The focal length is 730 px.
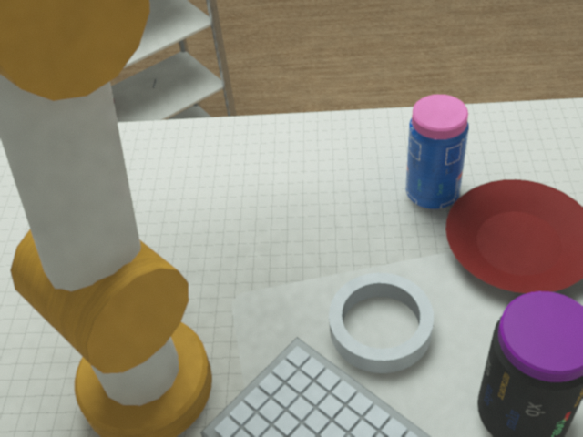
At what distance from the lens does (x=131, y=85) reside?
5.906ft

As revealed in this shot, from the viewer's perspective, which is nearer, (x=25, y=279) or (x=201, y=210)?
(x=25, y=279)

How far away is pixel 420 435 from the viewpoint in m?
0.635

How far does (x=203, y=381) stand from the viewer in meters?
0.667

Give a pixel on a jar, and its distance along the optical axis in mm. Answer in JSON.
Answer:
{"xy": [534, 368], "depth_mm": 536}

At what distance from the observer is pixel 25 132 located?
0.429 metres

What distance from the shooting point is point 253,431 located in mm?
646

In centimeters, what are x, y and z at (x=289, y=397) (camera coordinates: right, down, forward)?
(-0.2, 16.3, 66.5)

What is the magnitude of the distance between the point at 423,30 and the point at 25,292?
2126mm

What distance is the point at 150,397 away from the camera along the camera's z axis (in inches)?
25.57

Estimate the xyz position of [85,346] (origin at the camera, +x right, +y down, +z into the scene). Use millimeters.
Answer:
(-148, 92, 521)

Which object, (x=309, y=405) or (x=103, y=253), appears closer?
(x=103, y=253)

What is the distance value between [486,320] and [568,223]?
0.498 ft

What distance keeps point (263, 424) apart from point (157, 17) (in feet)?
4.046

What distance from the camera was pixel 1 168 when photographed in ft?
3.035

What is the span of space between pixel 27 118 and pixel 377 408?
39.6 cm

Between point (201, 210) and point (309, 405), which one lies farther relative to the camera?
point (201, 210)

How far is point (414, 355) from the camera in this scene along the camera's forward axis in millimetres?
684

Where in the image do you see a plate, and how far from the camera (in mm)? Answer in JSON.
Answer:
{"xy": [518, 236], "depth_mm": 783}
